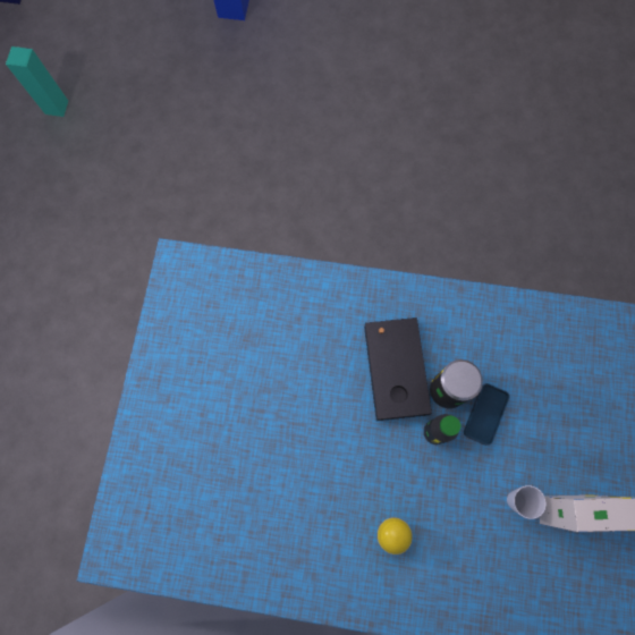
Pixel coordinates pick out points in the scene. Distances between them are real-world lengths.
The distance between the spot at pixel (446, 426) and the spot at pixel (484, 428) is 16.5 cm.
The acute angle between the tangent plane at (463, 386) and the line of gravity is 90°.
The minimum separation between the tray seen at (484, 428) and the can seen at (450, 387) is 1.8 cm.
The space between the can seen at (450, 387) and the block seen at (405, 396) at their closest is 0.7 cm.
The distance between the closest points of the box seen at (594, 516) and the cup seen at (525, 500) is 1.0 cm.
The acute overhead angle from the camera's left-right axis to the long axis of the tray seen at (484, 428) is 65°.
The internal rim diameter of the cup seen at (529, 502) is 4.8 cm.
